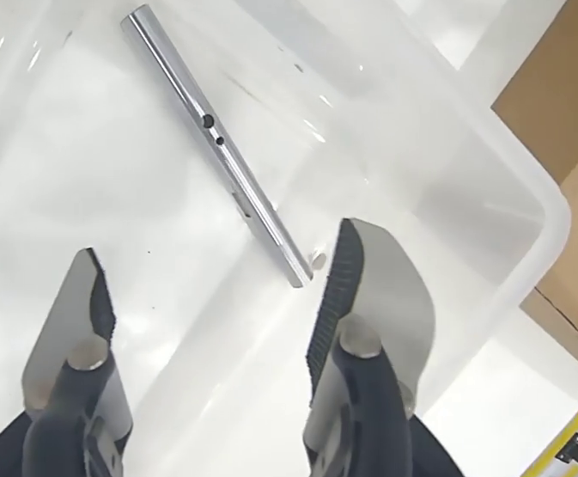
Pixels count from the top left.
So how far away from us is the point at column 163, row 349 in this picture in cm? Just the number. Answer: 23.0
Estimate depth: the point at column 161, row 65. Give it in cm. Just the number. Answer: 17.7
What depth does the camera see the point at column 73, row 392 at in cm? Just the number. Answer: 7.4
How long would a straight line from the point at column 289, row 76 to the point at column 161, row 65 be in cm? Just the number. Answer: 6.4
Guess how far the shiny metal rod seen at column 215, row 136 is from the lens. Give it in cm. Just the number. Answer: 19.5
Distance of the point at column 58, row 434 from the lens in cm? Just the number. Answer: 6.4
